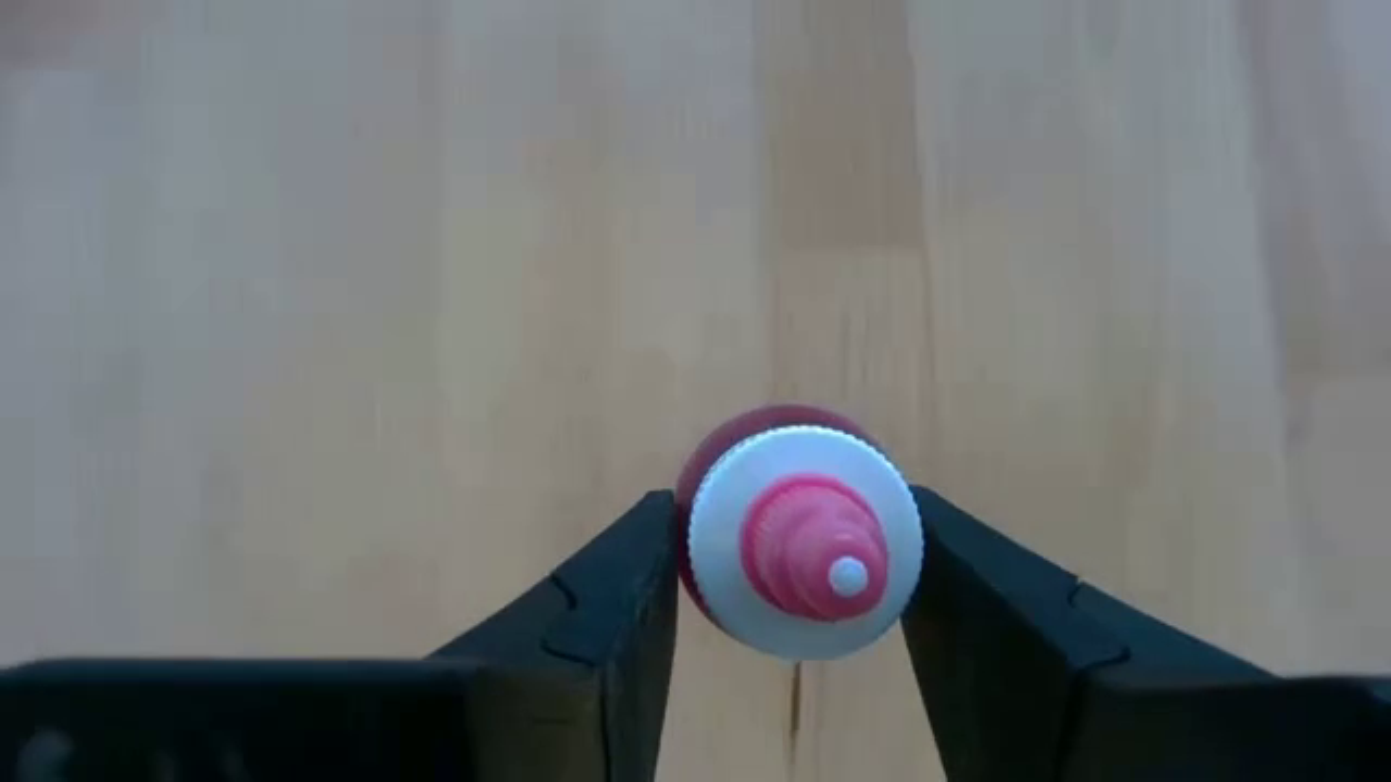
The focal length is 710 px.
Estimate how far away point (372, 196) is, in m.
0.206
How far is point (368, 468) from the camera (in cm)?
19.7
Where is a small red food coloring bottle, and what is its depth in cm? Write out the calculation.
Pixel: (766, 435)
Endpoints: (685, 541), (922, 541)
Apparent size = 922 - 685 = 237 px
True size ≈ 2.8 cm
Distance = focal length · true size / apparent size = 710 · 2.8 / 237 = 8.4 cm
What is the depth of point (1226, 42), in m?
0.200
